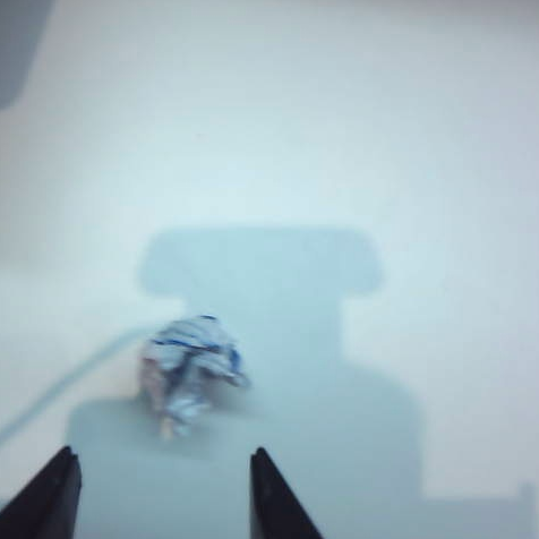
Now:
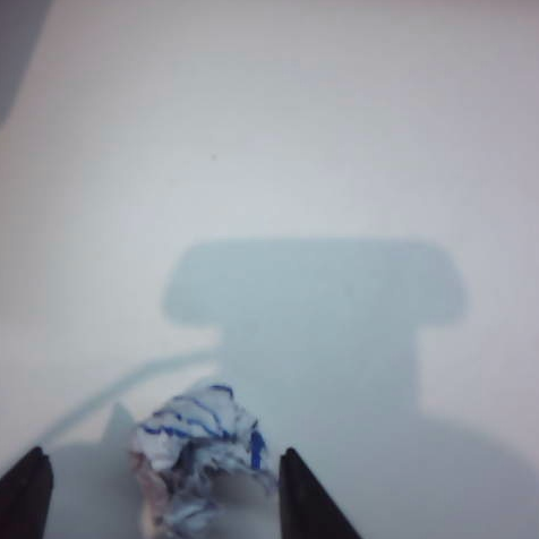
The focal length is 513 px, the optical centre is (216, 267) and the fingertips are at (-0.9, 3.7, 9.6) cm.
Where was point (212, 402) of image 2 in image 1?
[203, 325]
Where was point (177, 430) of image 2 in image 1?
[179, 341]
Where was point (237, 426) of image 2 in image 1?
[221, 342]
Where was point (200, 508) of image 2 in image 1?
[194, 401]
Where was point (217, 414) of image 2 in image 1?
[209, 332]
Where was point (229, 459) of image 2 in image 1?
[215, 364]
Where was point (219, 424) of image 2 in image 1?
[210, 338]
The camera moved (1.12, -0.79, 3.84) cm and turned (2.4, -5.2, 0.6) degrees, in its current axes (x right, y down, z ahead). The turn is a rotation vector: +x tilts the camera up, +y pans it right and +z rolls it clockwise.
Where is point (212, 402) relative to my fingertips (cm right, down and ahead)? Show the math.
Same point in image 1: (203, 325)
Lens distortion: small
Without the rotation = (203, 325) rotated by (-2.4, 5.2, -0.6) degrees = (250, 347)
Shift in y = 347 - 402 = -55 px
Pixels from centre = 347 - 267 = 80 px
Depth = (focal length × move down - pixels from centre × move ahead) / shift = (513 × (-0.79) - 80 × 3.84) / (-55) = (-405.27 - 307.2) / (-55) = -712.47 / (-55) = 13.0 cm
Right of the camera = (x - centre x) × depth / focal length = (212 - 216) × 13.0 / 513 = -0.1 cm
Down from the camera = (y - centre y) × depth / focal length = (402 - 267) × 13.0 / 513 = 3.4 cm
Offset = (right, down, depth) - fingertips = (-0.1, 3.4, 13.0) - (-0.9, 3.7, 9.6) = (0.8, -0.3, 3.4) cm
Between the fingers? no
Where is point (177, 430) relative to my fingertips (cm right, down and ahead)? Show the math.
Same point in image 1: (179, 341)
Lens distortion: small
Without the rotation = (179, 341) rotated by (-2.4, 5.2, -0.6) degrees = (226, 363)
Shift in y = 363 - 430 = -67 px
Pixels from centre = 363 - 267 = 96 px
Depth = (focal length × move down - pixels from centre × move ahead) / shift = (513 × (-0.79) - 96 × 3.84) / (-67) = (-405.27 - 368.64) / (-67) = -773.91 / (-67) = 11.6 cm
Right of the camera = (x - centre x) × depth / focal length = (177 - 216) × 11.6 / 513 = -0.9 cm
Down from the camera = (y - centre y) × depth / focal length = (430 - 267) × 11.6 / 513 = 3.7 cm
Offset = (right, down, depth) - fingertips = (-0.9, 3.7, 11.6) - (-0.9, 3.7, 9.6) = (0.0, 0.0, 2.0) cm
Between the fingers? no
